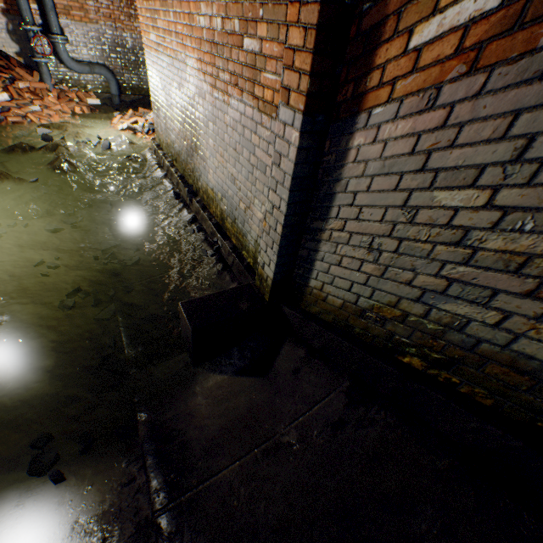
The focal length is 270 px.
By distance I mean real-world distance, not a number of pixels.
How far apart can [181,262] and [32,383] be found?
1932mm

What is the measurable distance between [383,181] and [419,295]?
63 cm

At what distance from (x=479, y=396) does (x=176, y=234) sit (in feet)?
12.8

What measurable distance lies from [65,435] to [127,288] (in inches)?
65.0

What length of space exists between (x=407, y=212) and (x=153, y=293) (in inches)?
118

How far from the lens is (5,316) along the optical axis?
300 centimetres

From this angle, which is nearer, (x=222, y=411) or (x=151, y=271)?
(x=222, y=411)

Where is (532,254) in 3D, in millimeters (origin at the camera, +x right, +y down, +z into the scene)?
(962, -64, 1001)

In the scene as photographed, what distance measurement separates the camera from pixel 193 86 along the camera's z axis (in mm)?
3363

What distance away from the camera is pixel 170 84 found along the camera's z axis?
4168 millimetres

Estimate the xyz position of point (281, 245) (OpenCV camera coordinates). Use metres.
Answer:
(0.08, -0.20, 2.12)

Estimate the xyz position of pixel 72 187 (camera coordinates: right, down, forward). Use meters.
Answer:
(-3.49, -1.48, 4.76)

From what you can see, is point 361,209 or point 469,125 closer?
point 469,125

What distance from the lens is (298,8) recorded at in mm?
1345

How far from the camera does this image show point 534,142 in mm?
922

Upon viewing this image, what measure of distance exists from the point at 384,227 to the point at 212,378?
1.84 m

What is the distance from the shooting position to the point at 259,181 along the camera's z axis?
257cm

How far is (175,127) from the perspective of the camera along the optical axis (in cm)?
450

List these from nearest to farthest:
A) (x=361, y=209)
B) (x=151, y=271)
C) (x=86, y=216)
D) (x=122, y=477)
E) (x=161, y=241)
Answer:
(x=361, y=209)
(x=122, y=477)
(x=151, y=271)
(x=161, y=241)
(x=86, y=216)

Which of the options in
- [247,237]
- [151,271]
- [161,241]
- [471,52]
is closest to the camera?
[471,52]

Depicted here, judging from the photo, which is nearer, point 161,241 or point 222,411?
point 222,411

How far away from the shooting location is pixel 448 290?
1296 millimetres

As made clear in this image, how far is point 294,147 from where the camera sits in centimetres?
166
